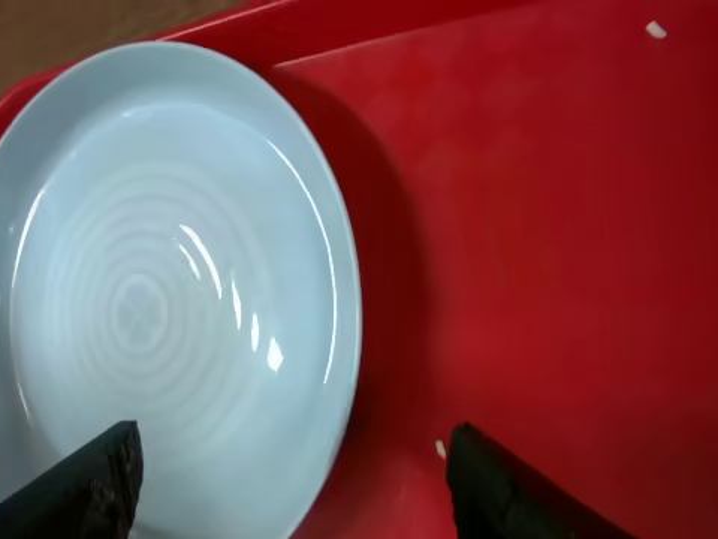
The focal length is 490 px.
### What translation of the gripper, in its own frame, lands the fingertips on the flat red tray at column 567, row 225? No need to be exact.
It's 7 cm to the right, 3 cm up and 4 cm forward in the gripper's frame.

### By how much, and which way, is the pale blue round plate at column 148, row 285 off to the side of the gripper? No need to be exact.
Something like 6 cm to the left.

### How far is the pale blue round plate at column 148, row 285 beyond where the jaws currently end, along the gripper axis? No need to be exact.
Close to 9 cm.

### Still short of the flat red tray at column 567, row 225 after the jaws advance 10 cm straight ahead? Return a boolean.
false

